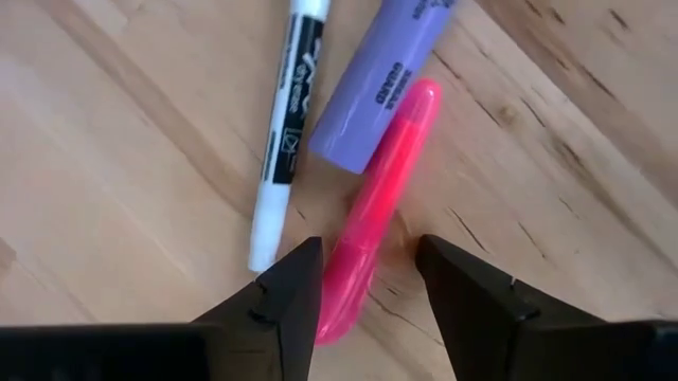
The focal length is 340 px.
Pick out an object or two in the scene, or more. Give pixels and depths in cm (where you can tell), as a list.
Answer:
- pink marker (382,201): 8.1 cm
- thin black-and-white marker (286,126)
- thicker purple marker (387,73)

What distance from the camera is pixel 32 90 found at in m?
0.082

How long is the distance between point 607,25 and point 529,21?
0.054 ft

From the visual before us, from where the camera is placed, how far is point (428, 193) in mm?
82

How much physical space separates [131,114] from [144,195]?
20 millimetres

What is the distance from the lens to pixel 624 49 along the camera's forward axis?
7.3 centimetres

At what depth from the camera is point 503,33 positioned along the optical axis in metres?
0.074

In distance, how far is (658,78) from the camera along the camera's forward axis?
7.4 cm

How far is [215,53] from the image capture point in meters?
0.078

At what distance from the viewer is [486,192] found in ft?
0.263

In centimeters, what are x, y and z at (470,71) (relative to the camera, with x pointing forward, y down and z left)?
(7.6, -2.7, -2.8)

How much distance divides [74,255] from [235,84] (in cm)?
6.3

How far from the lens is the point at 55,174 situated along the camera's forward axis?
8.5cm

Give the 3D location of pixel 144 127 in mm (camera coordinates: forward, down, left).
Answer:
(82, -15, 48)

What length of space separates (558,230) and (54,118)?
124 mm
